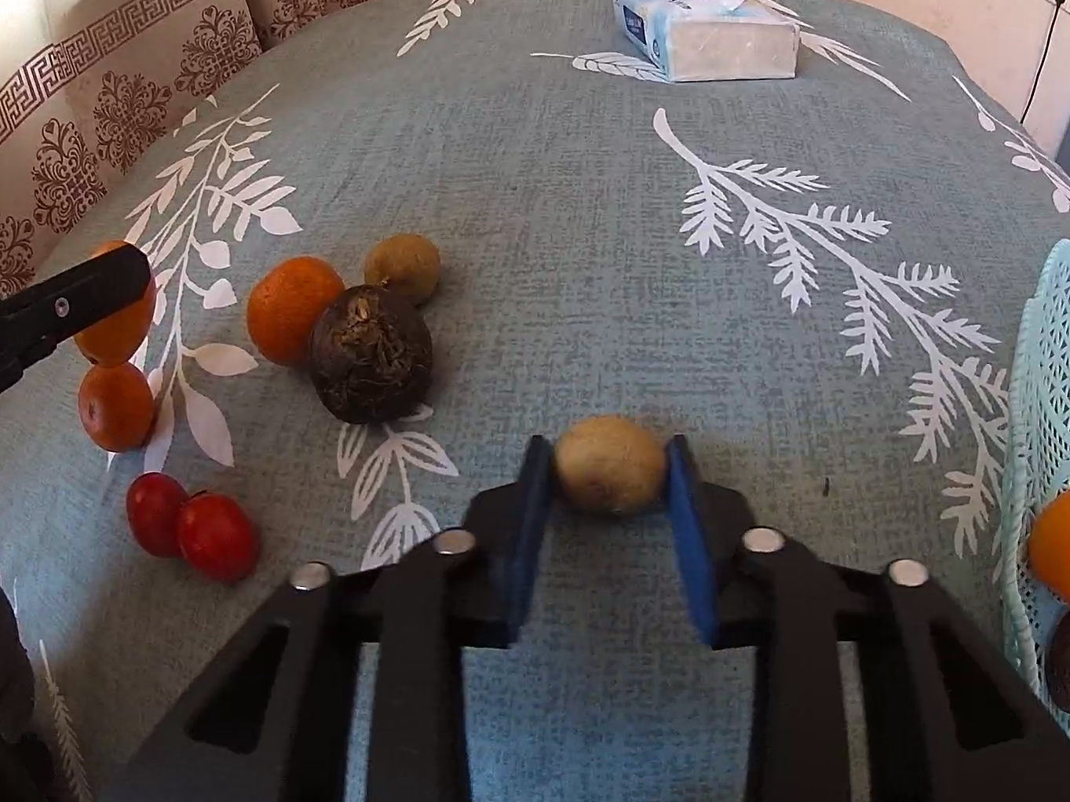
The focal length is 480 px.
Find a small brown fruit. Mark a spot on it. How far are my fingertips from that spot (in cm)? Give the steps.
Where the fingertips would meet: pixel (607, 464), depth: about 12.9 cm
Small brown fruit: pixel (610, 474), depth: about 10.5 cm
Forward = object depth - fingertip depth = 10.5 - 12.9 = -2.4 cm
Right of the fingertips: about 0.0 cm
Down from the fingertips: about -0.4 cm
Straight-line distance = sqrt(forward^2 + right^2 + down^2) = sqrt((-2.4)^2 + 0.0^2 + (-0.4)^2) = 2.4 cm
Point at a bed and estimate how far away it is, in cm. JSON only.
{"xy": [531, 170], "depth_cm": 21.0}
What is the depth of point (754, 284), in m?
0.163
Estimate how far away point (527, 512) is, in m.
0.090
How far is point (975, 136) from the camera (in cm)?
23.7
